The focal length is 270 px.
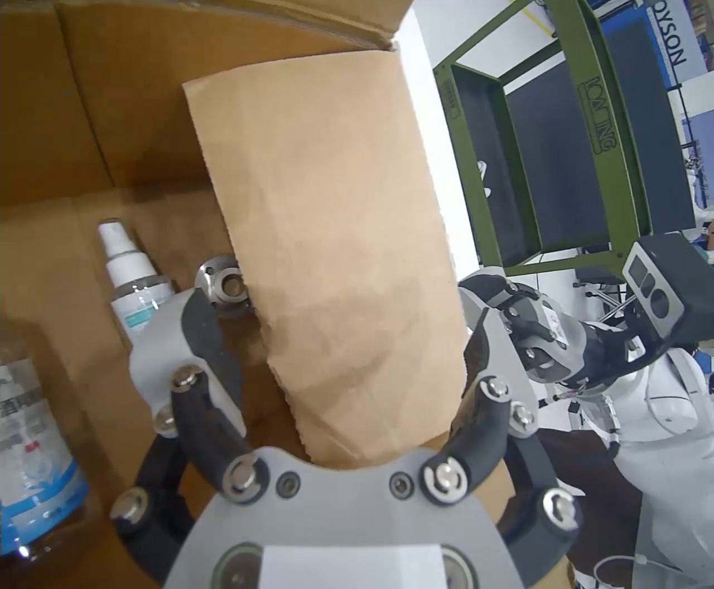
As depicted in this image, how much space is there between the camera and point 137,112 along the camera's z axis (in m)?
0.13

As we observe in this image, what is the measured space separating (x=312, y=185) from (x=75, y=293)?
0.621ft

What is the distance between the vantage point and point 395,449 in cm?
15.7

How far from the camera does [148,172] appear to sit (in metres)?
0.19

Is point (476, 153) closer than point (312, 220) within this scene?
No

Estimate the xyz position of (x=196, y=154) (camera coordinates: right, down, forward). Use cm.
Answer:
(-11.1, -10.4, 18.9)

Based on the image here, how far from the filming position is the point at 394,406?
15.7cm

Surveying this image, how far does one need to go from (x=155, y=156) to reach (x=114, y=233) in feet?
0.20

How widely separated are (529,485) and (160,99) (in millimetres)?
223

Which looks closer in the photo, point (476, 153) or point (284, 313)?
point (284, 313)

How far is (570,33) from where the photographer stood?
51.6 cm

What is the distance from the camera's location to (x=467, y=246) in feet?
1.52

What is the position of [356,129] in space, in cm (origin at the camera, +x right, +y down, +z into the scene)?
(0.5, -9.1, 14.3)

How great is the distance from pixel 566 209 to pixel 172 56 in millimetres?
1363

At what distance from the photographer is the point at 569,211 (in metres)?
1.04

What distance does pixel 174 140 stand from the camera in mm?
166

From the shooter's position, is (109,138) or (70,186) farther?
(70,186)

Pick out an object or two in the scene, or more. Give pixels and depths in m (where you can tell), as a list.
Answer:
- small spray bottle (131, 272): 0.174 m
- round metal fitting (222, 284)
- bigger clear bottle (28, 440)
